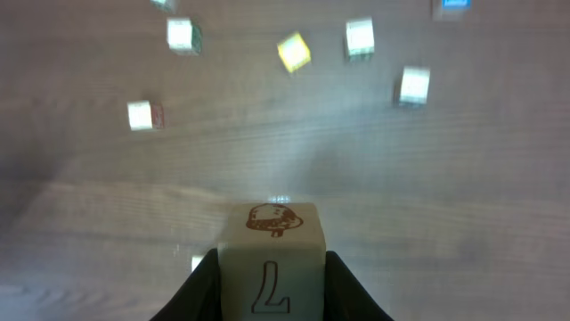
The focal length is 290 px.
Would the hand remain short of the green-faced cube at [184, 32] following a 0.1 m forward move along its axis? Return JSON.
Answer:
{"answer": true}
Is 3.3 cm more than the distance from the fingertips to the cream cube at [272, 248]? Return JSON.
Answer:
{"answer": true}
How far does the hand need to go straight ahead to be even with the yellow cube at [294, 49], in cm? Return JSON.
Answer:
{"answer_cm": 29.1}
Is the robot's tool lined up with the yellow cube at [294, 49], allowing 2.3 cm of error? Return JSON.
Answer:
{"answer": false}
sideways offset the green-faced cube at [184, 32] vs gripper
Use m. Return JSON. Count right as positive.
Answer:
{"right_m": -0.124}
